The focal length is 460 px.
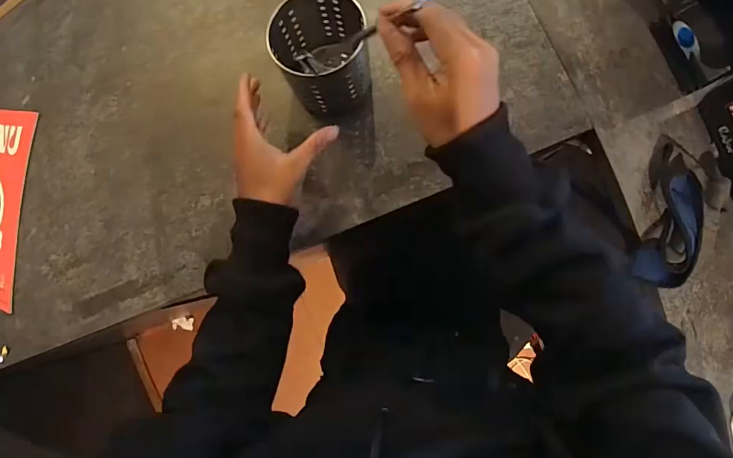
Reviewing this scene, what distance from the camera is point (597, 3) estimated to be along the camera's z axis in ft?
1.62

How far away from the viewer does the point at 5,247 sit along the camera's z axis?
0.52 metres

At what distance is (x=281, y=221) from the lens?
1.358ft

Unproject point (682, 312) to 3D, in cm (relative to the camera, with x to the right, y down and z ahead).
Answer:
(39.8, 11.6, 47.5)

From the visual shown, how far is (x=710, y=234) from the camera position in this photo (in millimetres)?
441

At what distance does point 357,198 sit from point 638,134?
0.35m

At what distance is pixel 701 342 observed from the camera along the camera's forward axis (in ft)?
1.55

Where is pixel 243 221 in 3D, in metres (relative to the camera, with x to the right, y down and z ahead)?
(-0.111, -0.006, 0.405)

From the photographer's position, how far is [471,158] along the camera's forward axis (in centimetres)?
30.8

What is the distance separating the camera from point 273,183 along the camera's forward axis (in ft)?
1.30

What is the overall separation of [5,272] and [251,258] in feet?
1.50

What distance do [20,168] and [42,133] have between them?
0.208 ft

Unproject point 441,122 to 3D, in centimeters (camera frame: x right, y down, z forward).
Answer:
(4.9, -6.9, 28.8)

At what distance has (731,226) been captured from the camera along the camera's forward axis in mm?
464

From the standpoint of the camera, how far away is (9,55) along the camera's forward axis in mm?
527
